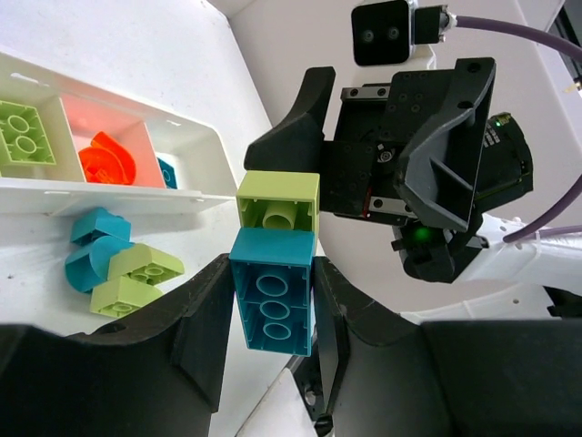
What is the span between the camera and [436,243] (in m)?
0.30

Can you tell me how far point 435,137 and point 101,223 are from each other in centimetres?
24.2

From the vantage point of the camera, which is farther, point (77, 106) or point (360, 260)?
point (360, 260)

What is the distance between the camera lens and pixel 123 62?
421 millimetres

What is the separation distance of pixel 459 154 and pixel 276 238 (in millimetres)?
119

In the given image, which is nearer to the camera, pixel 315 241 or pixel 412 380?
pixel 412 380

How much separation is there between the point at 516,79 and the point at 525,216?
27.0cm

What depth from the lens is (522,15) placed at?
0.67 meters

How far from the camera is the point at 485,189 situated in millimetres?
276

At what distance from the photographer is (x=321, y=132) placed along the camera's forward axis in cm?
24.0

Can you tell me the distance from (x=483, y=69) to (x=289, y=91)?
2.275ft

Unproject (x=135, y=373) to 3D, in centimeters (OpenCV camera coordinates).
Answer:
(-2.3, 2.2, 5.2)

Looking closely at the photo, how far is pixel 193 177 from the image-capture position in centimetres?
44.9

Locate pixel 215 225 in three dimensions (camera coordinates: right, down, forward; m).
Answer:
(-0.101, 0.002, 0.467)

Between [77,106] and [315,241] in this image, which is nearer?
[315,241]

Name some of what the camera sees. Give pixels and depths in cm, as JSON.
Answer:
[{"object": "white tray", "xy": [118, 196], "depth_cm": 26.9}, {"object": "cyan-blue lego", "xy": [273, 301], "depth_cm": 15.1}, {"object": "yellow-green lego", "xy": [22, 137], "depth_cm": 24.6}]

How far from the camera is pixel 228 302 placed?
129 mm

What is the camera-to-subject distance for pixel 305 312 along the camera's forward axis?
16.1cm
